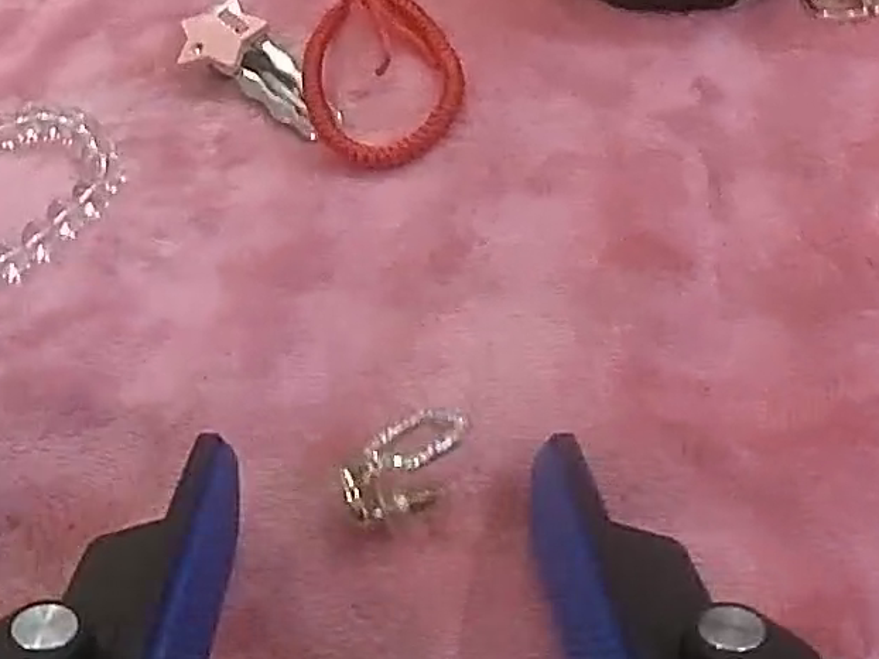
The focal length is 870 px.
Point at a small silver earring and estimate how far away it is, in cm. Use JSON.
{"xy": [399, 464], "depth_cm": 12.9}
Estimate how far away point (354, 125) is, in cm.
18.2
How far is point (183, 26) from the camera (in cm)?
22.3
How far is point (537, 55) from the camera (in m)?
0.19
